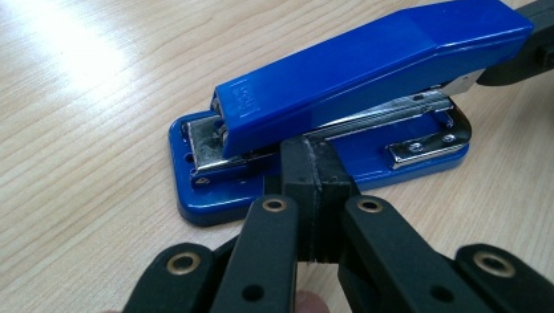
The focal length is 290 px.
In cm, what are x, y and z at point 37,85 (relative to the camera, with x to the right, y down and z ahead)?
(-12.0, -3.6, 14.2)

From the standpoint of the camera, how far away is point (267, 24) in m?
0.189

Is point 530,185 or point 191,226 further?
point 530,185

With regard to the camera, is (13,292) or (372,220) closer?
(372,220)

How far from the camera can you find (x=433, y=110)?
0.125 meters

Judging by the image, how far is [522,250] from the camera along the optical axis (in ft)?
0.375

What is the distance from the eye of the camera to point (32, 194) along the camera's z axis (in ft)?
0.360

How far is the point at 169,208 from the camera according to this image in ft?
0.365

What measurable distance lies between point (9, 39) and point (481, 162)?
259mm

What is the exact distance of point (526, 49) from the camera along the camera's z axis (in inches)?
4.72

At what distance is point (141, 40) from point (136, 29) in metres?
0.012

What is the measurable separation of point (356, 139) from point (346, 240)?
6.1cm

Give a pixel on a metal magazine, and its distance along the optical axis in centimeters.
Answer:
(338, 97), 9.2 centimeters

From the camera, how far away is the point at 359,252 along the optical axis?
2.40 inches

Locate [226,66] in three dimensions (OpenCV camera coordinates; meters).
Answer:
(-0.028, -0.050, 0.161)

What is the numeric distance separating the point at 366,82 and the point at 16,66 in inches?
6.91

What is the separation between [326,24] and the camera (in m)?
0.194

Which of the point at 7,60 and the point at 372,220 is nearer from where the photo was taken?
the point at 372,220
